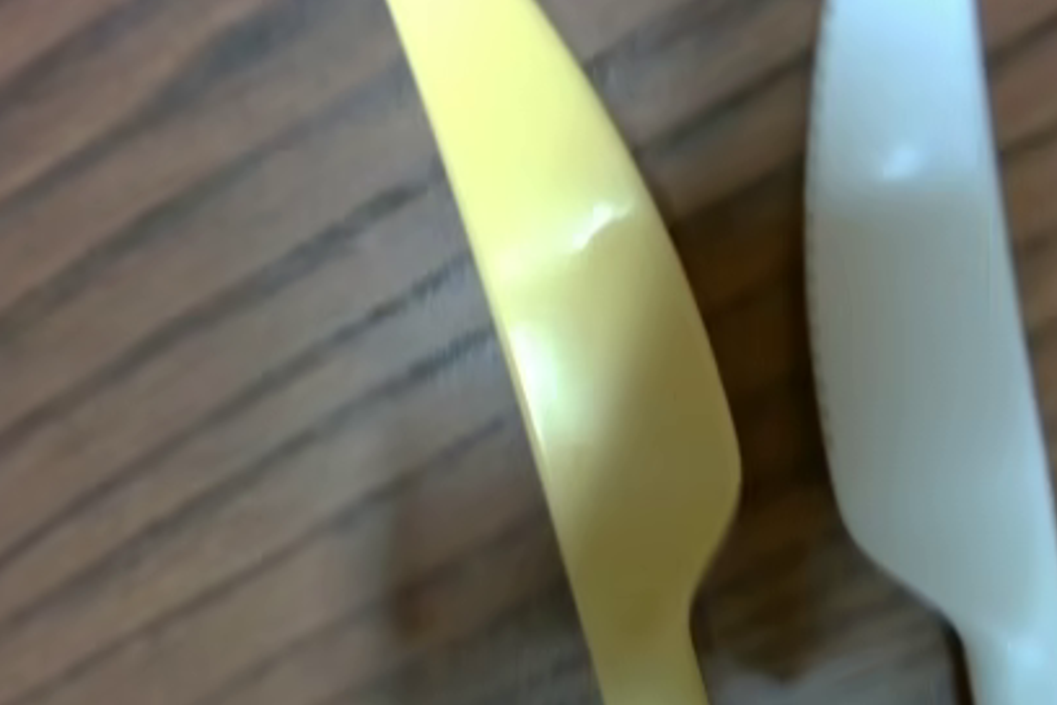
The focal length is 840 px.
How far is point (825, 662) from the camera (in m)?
0.108
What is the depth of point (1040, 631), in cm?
10.3
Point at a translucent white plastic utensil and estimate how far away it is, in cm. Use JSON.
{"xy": [918, 335], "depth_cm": 9.6}
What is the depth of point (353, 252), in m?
0.098
